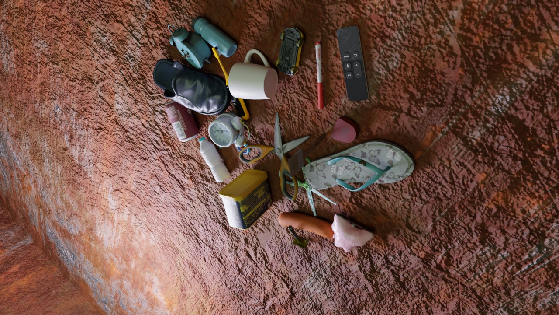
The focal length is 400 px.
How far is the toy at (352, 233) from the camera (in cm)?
96.5
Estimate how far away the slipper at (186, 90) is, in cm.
102.9
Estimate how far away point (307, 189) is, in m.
0.993
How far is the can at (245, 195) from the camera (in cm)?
105.8
